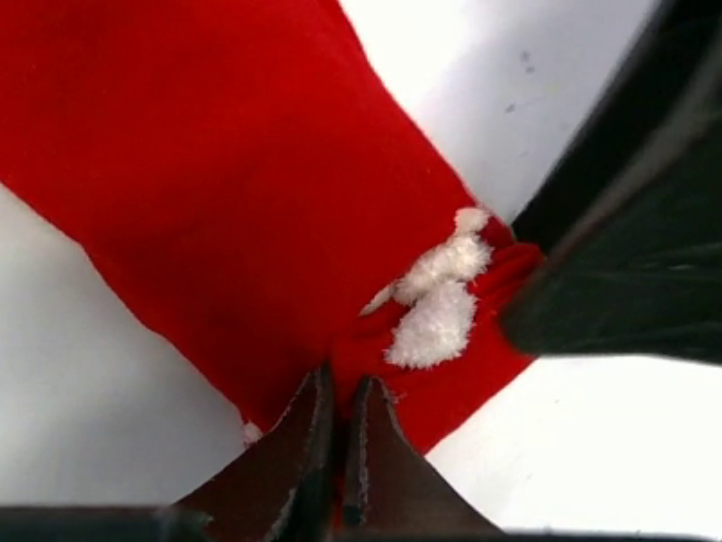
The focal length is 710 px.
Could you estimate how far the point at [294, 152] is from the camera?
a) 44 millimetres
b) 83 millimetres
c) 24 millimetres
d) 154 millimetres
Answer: d
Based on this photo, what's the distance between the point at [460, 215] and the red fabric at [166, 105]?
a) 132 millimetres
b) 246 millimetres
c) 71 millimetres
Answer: c
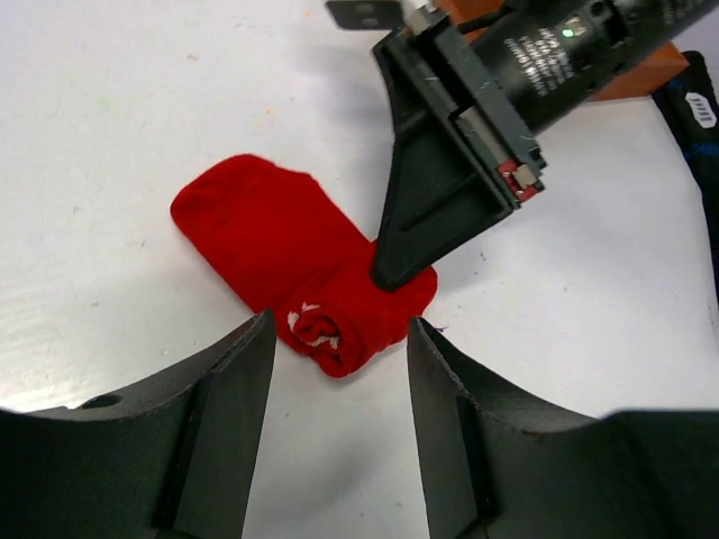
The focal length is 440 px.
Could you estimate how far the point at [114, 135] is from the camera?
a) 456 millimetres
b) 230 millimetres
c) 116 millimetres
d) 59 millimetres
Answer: b
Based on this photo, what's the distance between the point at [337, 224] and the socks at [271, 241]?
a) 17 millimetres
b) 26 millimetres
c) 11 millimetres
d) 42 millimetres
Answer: d
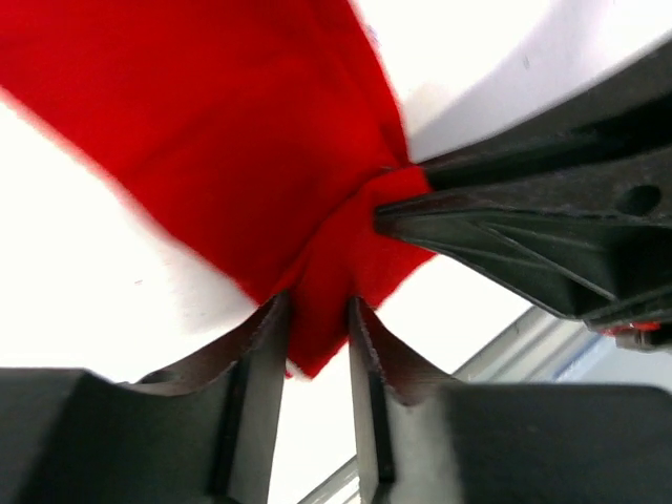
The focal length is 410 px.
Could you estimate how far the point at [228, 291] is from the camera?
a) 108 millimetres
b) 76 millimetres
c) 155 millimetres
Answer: c
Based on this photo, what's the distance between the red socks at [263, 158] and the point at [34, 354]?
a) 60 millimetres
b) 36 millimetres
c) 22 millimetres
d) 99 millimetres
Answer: d
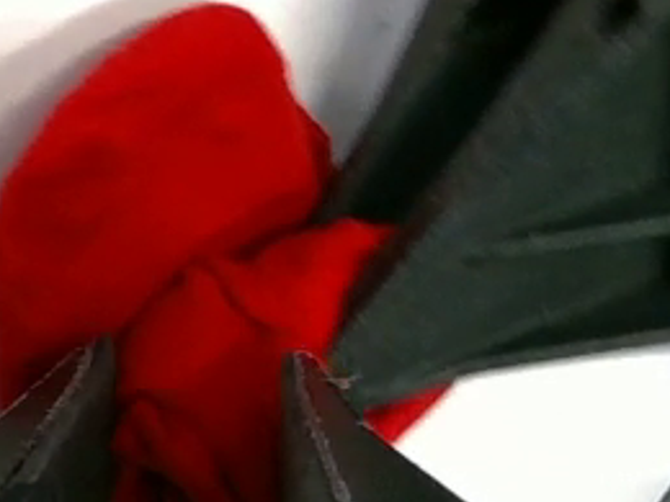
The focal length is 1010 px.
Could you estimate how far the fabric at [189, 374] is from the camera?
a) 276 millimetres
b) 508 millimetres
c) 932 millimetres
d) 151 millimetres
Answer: d
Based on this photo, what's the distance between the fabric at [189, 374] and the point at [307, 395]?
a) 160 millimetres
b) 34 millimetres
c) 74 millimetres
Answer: b
